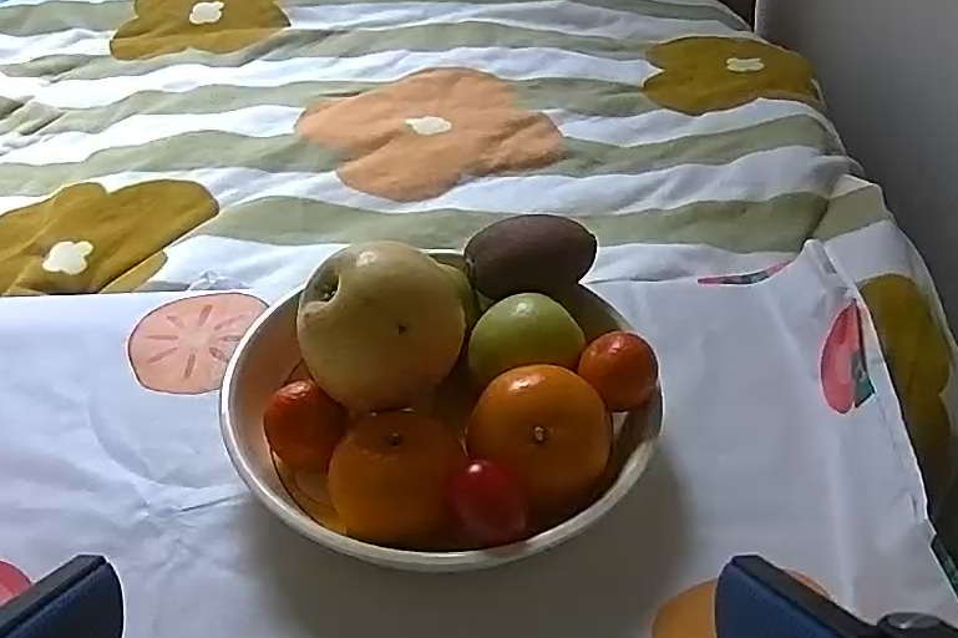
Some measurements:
Which way should the gripper drift, right or left, to steer clear of the white bowl at (263, 378)?
Answer:
Right
If the photo were flipped vertically, which side would the white bowl at (263, 378) be on, left or right?
Answer:
Left
Suppose something hits the kiwi on the side opposite the large yellow-green apple at (381, 324). Does the kiwi move right or left in the image?
Answer:
Left
